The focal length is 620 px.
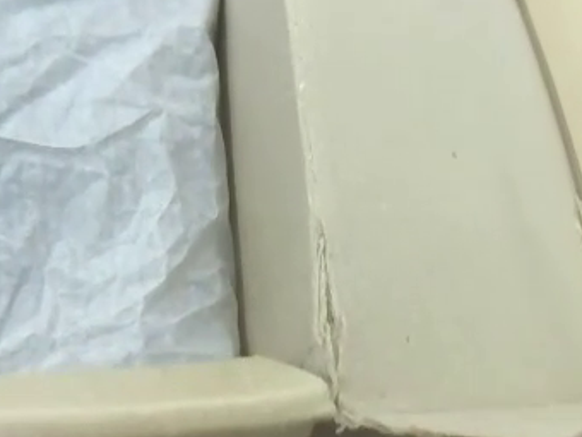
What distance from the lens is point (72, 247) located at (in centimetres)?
14.6

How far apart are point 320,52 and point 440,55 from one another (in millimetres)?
69

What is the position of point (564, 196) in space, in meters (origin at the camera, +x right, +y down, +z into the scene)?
(0.122, -0.012, 0.261)

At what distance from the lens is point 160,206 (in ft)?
0.522

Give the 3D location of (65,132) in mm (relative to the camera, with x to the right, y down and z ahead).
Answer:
(-58, -23, 154)

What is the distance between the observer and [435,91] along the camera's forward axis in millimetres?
165

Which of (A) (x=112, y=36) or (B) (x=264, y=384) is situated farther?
(A) (x=112, y=36)

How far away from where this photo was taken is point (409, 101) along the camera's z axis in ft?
0.493

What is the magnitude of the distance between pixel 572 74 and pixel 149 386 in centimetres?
28.3

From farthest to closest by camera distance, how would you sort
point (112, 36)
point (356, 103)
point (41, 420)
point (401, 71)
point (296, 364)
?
point (112, 36) → point (401, 71) → point (356, 103) → point (296, 364) → point (41, 420)

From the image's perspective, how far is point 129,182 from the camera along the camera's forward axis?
0.518 feet

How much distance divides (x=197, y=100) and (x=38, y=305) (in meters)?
0.077

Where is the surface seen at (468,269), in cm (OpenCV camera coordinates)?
(4.3, 1.2, 14.6)

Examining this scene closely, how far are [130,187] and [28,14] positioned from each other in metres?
0.060

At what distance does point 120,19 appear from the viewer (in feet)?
0.587

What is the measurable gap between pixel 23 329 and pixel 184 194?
0.181 ft

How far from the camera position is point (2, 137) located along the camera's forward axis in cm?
14.5

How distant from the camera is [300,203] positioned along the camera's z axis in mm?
110

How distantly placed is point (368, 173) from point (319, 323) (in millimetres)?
37

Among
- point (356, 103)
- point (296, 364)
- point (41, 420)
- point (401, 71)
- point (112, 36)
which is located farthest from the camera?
point (112, 36)

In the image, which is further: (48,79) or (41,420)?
(48,79)

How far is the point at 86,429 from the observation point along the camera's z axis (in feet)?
0.273

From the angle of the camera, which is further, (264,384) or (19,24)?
(19,24)
